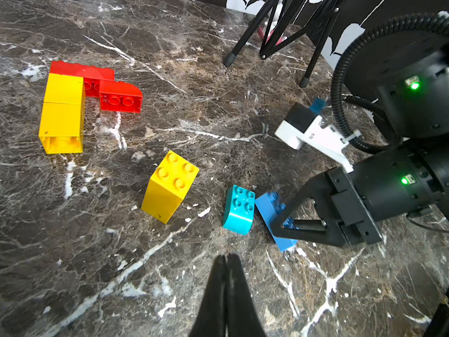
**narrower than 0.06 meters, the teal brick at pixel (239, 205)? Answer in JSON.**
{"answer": true}

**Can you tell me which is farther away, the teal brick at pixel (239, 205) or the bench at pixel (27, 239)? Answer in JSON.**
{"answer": "teal brick"}

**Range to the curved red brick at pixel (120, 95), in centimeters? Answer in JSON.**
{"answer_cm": 25.9}

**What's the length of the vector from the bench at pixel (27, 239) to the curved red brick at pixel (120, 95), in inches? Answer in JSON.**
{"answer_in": 6.3}

